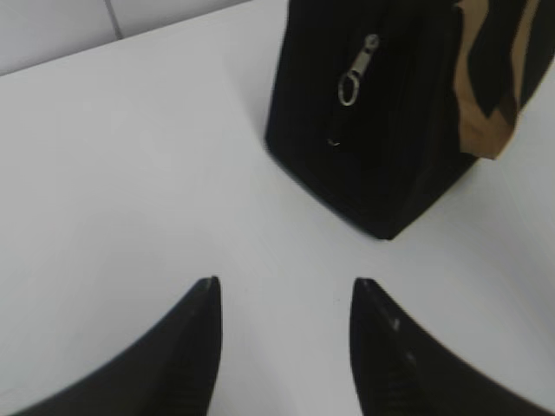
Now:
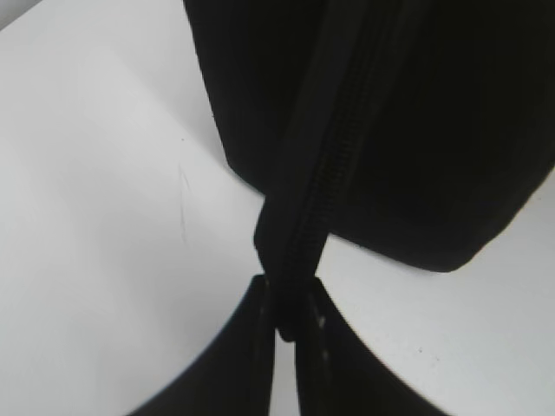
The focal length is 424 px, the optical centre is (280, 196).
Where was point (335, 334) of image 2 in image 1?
on the gripper
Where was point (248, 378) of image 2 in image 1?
on the gripper
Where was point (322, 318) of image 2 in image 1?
on the gripper
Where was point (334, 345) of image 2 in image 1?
on the gripper
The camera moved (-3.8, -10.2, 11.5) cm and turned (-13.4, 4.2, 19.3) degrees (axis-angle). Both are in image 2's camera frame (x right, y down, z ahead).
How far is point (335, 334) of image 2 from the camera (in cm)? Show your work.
In image 1: it moves with the camera, so can't triangulate
Depth ~ 8.7 cm
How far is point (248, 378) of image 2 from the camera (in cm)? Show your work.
In image 1: it moves with the camera, so can't triangulate
Depth ~ 7.4 cm
